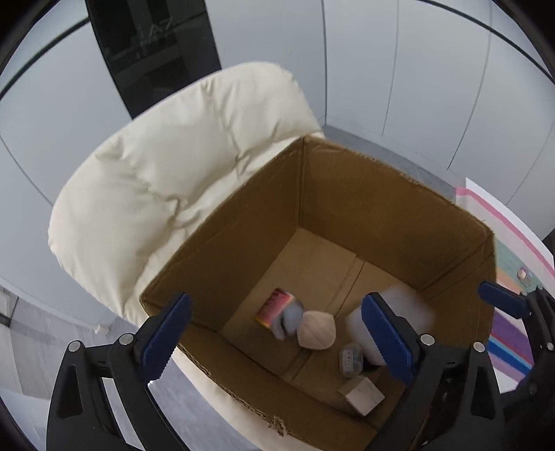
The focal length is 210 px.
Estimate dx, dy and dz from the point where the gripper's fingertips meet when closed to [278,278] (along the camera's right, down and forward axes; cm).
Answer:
(0.4, 4.5, 25.5)

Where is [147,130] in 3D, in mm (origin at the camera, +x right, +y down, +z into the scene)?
(-185, -149, 240)

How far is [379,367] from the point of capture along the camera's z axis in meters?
0.28

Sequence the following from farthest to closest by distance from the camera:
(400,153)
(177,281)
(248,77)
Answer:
1. (400,153)
2. (248,77)
3. (177,281)

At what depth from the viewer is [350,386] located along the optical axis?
0.24 meters

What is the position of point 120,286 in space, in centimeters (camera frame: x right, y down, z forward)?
(-20.5, 6.9, 22.0)

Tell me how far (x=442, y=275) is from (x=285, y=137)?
36.9 cm

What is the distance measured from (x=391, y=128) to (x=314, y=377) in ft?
4.33

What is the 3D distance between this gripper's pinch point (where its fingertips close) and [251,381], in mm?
125

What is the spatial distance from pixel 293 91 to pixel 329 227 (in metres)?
0.26

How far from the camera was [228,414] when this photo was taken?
0.599 ft

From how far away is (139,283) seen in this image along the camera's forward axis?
24.9 cm

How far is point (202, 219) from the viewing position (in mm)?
343

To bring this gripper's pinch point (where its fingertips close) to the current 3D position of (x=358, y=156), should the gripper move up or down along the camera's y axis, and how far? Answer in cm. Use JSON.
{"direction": "up", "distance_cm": 13.1}

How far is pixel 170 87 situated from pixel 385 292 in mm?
820

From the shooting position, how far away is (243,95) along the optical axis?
0.30m

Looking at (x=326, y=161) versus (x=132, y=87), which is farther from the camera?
(x=132, y=87)

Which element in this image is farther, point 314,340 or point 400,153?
point 400,153

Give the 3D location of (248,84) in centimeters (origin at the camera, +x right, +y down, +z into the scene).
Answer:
(-4.8, -25.8, 29.9)

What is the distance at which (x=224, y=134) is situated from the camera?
1.055 ft

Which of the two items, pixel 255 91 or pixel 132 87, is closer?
pixel 255 91

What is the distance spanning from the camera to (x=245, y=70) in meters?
0.29

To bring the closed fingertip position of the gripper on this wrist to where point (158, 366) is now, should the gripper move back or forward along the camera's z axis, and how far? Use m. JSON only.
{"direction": "back", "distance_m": 0.064}

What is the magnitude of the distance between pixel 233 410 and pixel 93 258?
254mm

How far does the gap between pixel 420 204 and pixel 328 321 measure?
0.22 meters

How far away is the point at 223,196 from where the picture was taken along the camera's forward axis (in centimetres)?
35.6

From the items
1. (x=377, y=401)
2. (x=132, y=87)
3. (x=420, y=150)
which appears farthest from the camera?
(x=420, y=150)
